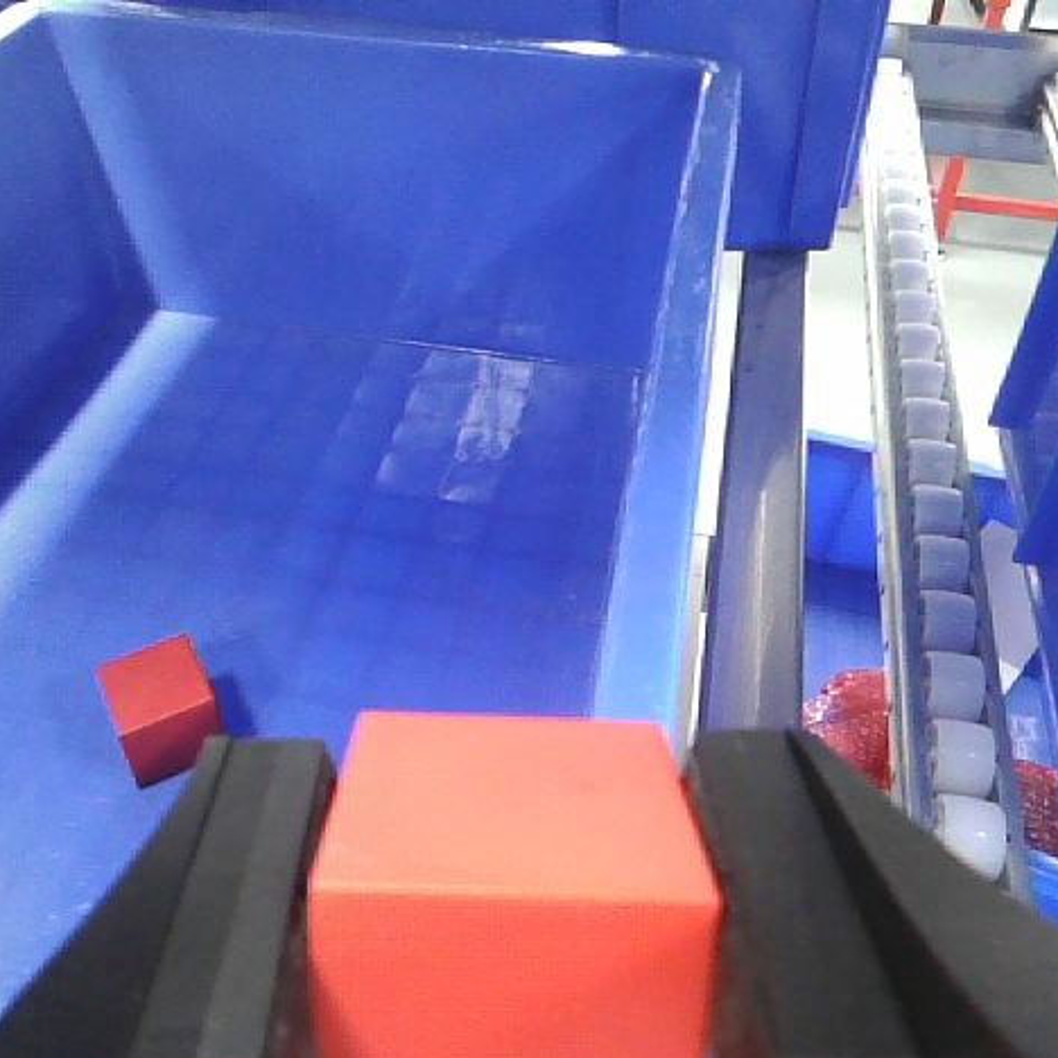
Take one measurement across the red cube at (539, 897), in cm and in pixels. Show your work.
Real size ≈ 3.2 cm
Opposite edges: (310, 897), (720, 897)
Apparent size = 720 - 310 = 410 px
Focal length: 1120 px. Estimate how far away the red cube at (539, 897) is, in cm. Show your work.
Depth = focal length * real size / apparent size = 1120 * 3.2 / 410 = 8.7 cm
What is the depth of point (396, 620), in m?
0.481
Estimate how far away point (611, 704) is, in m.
0.248
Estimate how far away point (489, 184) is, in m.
0.561
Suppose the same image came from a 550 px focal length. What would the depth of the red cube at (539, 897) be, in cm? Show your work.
Depth = focal length * real size / apparent size = 550 * 3.2 / 410 = 4.3 cm
